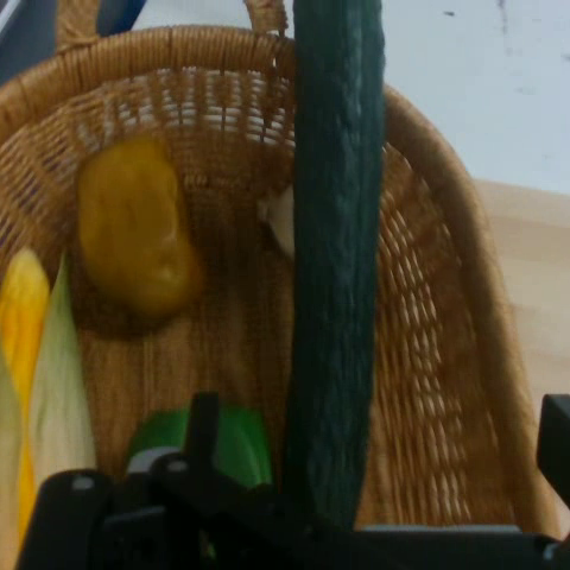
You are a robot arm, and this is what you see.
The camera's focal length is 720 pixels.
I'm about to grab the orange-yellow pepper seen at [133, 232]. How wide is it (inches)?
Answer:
2.0 in, roughly.
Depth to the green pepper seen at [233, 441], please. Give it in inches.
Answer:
Maybe 12.6 in.
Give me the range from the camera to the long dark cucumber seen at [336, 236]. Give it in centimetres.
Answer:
It's 29.1 cm away.
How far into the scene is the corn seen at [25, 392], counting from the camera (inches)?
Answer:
Close to 12.4 in.
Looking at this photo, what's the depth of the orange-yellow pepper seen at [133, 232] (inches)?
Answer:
Looks like 13.0 in.
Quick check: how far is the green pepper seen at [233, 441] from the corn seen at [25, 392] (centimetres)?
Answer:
Estimated: 9.3 cm.
